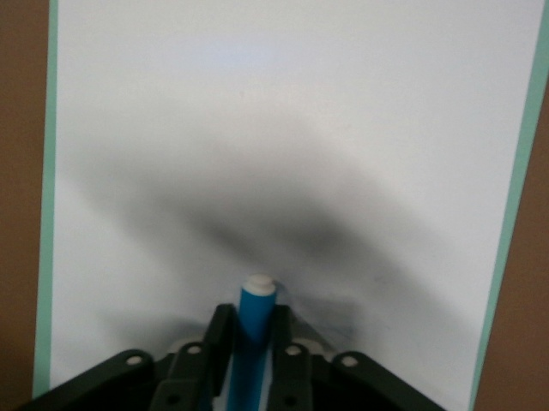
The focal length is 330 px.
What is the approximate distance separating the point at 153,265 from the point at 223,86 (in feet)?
0.299

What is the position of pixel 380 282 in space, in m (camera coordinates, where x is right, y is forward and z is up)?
(0.049, 0.156, -0.036)

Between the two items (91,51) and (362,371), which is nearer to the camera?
(362,371)

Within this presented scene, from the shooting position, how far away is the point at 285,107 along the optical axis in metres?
0.150

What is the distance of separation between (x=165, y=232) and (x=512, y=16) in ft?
0.595

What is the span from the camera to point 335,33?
5.72 inches

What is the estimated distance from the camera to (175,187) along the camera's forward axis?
15.6cm

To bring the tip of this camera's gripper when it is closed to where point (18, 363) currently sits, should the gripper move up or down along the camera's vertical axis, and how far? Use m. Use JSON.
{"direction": "down", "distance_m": 0.022}

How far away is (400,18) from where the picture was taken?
143 millimetres

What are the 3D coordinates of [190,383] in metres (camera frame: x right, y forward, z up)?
(-0.025, 0.095, -0.051)

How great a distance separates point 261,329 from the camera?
0.146 meters

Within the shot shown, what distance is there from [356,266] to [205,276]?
7.2 centimetres

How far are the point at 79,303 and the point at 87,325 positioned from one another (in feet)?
0.040

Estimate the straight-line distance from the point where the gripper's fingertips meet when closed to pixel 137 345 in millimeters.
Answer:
60

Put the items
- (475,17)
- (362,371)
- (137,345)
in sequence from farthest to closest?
(137,345)
(475,17)
(362,371)

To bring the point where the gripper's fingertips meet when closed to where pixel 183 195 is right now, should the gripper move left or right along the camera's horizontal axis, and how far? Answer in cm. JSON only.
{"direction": "left", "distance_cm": 3.3}

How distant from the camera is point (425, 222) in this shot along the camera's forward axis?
0.499 feet

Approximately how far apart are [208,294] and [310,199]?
67mm

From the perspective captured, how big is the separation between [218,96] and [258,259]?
0.078m

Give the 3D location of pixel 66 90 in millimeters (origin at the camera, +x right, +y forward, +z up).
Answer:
(-98, 154, 55)

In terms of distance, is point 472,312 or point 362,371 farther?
point 472,312

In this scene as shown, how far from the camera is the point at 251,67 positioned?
14.8cm

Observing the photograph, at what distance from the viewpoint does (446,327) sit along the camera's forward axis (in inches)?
6.18

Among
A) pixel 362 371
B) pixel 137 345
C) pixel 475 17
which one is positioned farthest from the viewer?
pixel 137 345

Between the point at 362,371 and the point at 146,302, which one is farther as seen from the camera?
the point at 146,302

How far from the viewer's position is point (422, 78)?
0.145 meters

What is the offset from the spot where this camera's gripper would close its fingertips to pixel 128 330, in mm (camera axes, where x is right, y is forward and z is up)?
(-63, 1, -2)
